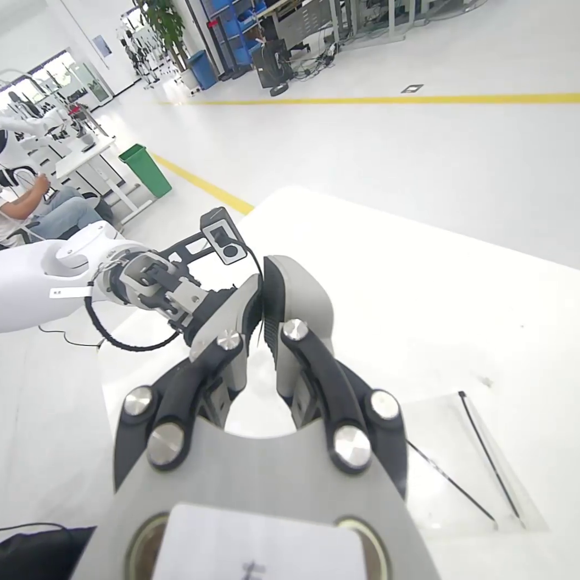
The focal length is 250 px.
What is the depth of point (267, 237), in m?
0.528
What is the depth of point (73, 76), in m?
4.875
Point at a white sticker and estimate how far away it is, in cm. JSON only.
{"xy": [207, 542], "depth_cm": 4.4}
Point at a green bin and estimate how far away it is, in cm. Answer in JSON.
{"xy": [136, 157], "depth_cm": 233.7}
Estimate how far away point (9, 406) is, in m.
1.663
